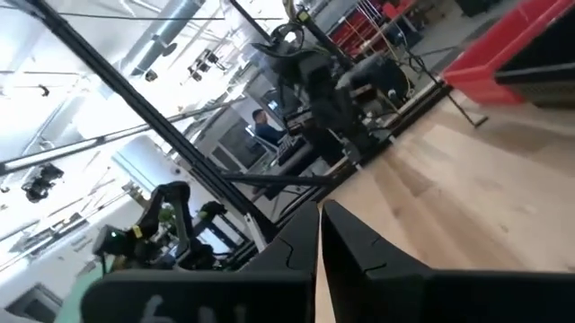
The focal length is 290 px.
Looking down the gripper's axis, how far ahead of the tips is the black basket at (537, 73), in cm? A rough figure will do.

19 cm

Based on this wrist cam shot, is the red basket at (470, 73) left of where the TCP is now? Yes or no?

no

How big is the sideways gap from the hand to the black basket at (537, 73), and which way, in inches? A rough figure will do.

9 in right

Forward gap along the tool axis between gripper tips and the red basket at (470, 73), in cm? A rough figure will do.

30 cm

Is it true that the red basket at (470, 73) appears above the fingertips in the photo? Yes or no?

yes

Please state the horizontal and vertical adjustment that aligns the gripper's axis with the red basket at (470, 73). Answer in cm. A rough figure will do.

22 cm right and 3 cm up

